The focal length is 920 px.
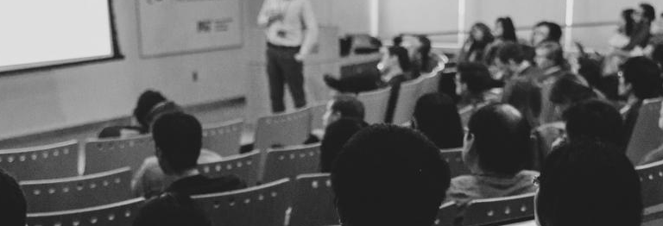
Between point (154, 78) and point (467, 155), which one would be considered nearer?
point (467, 155)

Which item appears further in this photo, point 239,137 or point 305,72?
point 305,72

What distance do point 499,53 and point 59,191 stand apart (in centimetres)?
415

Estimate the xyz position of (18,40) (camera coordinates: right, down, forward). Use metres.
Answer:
(-2.70, -0.62, 8.02)

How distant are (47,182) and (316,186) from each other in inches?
41.3

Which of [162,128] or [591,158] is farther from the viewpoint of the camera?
[162,128]

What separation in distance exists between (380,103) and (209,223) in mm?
3826

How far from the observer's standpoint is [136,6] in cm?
907

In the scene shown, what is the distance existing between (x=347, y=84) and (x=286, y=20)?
5.36 feet

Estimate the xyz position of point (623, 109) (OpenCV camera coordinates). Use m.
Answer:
(1.60, -0.02, 5.03)

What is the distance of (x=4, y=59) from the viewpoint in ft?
26.1

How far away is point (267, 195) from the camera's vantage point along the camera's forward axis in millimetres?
3290

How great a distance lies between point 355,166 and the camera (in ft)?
4.70

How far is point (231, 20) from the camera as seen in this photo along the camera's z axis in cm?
1021

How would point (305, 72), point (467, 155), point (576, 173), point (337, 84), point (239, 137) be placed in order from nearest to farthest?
point (576, 173) < point (467, 155) < point (239, 137) < point (337, 84) < point (305, 72)

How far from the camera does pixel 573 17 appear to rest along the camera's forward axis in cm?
1255

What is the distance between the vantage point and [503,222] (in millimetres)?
2497

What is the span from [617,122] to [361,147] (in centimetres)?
238

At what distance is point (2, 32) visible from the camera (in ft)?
25.8

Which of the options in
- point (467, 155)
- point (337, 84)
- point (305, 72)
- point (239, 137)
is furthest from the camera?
point (305, 72)

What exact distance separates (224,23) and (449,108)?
638 cm

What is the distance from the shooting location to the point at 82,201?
12.2 ft

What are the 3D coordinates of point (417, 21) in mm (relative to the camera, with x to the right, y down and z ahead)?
(1214, -1297, 13037)
